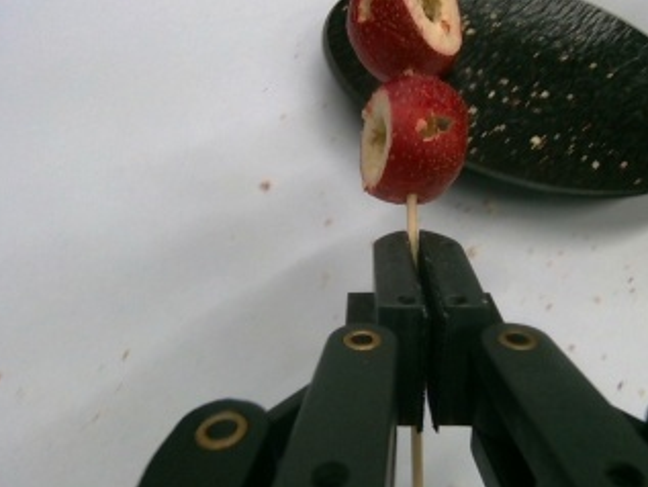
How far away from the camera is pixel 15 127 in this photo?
206 millimetres

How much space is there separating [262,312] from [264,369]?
20mm

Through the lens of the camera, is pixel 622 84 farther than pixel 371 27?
Yes

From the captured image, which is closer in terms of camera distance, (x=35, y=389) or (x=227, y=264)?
(x=35, y=389)

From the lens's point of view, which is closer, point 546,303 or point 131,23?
point 546,303

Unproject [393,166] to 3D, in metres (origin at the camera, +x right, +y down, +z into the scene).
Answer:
(0.014, -0.015, 0.087)

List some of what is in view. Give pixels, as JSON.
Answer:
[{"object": "thin wooden skewer", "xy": [411, 224]}]

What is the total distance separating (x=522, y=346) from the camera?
6.5 centimetres

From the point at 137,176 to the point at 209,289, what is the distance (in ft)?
0.213

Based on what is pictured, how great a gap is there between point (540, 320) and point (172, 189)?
15.3cm

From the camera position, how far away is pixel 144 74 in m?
0.235

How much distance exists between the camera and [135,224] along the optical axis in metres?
0.175

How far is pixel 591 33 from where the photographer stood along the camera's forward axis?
10.49 inches

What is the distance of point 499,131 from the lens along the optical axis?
20.8cm

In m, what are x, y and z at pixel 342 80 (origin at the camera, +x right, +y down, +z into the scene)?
(0.009, -0.074, 0.201)

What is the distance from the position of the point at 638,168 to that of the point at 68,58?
0.928 feet

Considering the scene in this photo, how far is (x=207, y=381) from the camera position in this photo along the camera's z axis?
0.139 metres

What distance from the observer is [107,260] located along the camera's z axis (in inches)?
6.50
